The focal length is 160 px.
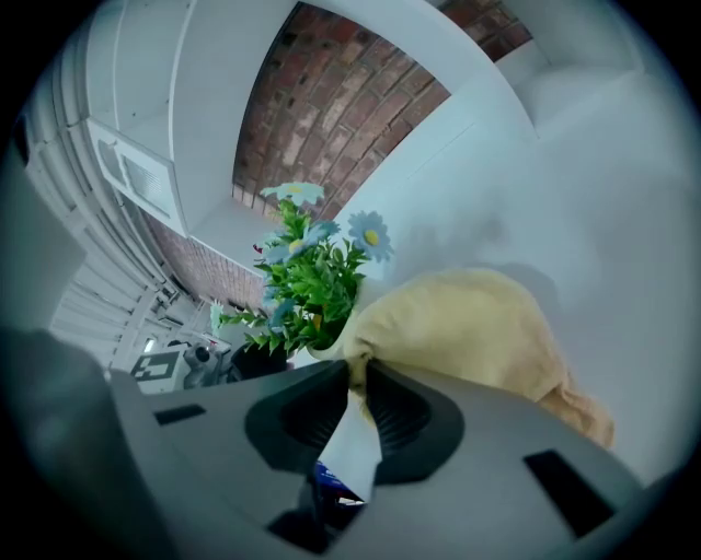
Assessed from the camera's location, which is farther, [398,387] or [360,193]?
[360,193]

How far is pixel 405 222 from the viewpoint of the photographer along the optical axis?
340 mm

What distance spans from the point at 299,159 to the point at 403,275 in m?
0.520

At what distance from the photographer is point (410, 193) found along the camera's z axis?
1.206 ft

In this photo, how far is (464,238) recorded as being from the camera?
20.6cm

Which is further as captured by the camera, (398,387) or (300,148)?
(300,148)

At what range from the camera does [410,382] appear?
0.232ft

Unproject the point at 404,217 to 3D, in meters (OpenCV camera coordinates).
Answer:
(0.109, -0.138, 0.350)

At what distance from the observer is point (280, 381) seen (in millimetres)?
68

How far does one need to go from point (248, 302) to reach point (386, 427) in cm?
229.9

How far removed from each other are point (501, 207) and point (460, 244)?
3.04 inches

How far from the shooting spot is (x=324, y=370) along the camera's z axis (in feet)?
0.281

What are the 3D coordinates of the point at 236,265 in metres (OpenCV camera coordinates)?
(-0.983, -0.108, 1.172)

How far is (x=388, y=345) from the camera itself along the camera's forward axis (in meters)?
0.108

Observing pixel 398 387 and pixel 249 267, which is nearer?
pixel 398 387

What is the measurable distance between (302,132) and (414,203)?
1.361ft

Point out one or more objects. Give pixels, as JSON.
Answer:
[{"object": "bunched yellow cloth", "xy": [471, 329]}]

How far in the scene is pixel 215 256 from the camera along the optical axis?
1.136 metres
